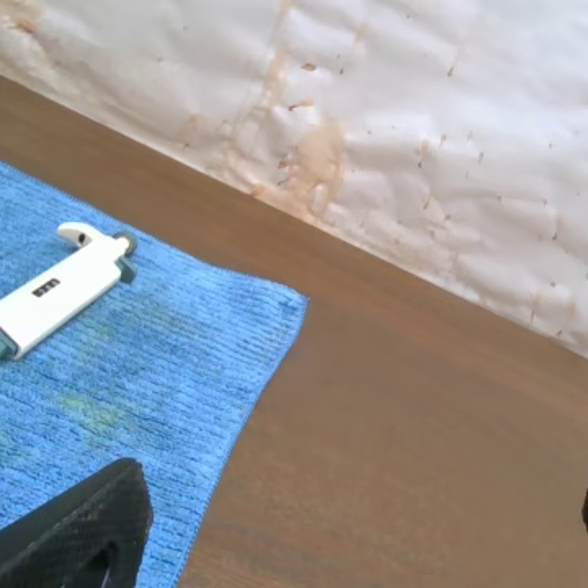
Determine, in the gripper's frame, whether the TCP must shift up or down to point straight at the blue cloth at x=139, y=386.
down
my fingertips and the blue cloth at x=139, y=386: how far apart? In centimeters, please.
25.3 cm
